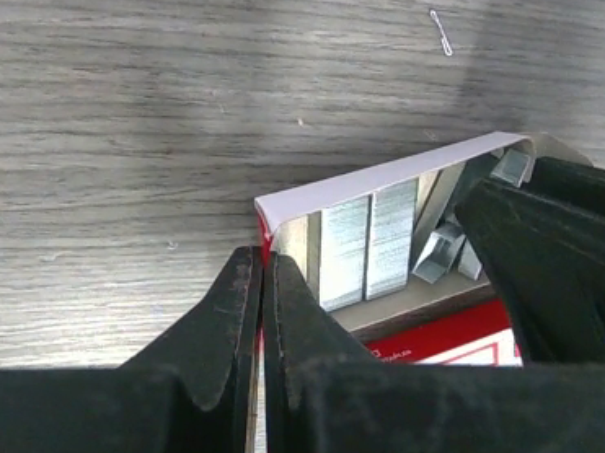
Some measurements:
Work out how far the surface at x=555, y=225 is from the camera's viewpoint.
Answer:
I'd estimate 130 mm.
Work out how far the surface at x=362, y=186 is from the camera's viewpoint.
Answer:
I'd estimate 150 mm.
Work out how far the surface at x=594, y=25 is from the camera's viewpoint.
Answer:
I'd estimate 156 mm.
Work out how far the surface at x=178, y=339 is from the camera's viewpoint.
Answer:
I'd estimate 92 mm.
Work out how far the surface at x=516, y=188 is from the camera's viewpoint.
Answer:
I'd estimate 145 mm.
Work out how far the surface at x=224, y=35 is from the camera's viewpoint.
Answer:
I'd estimate 127 mm.
